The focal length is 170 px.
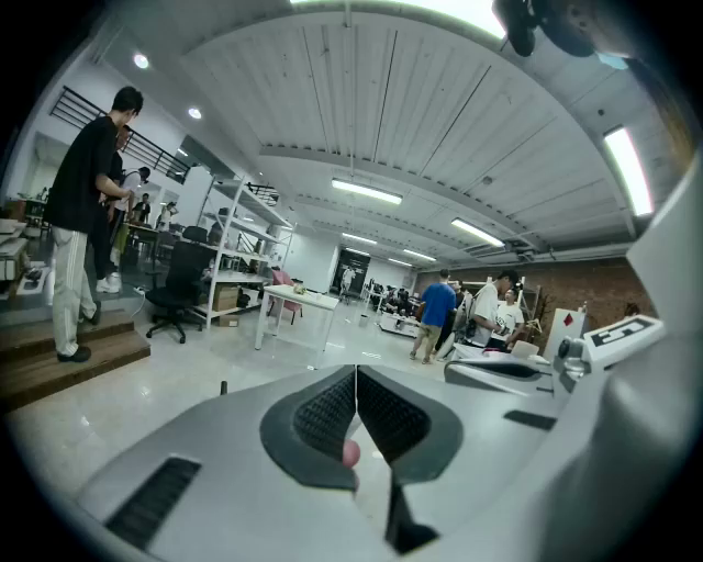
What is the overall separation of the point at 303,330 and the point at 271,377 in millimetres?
1417

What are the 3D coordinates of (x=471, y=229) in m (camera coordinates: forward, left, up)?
(2.482, -2.072, 0.931)

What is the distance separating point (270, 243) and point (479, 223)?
4.622 m

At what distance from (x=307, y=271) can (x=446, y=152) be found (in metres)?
4.782

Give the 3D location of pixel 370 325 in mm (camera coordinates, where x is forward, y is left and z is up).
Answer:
(4291, -447, -1136)

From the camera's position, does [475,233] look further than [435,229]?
No

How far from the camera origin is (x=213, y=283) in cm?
170.3

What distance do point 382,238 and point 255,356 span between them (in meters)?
4.548

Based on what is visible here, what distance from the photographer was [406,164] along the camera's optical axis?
208.0 centimetres

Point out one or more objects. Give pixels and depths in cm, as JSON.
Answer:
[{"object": "white table", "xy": [299, 299], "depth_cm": 168.3}]

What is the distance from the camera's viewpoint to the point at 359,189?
8.126 feet

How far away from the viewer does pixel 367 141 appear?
1836 mm

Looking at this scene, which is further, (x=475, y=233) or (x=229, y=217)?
(x=475, y=233)

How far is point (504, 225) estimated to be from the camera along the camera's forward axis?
7.335 ft

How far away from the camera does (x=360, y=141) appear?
6.093 feet

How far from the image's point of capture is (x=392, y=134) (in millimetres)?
1628

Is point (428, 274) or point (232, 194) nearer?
point (232, 194)

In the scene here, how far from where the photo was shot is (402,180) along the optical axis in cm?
222.3
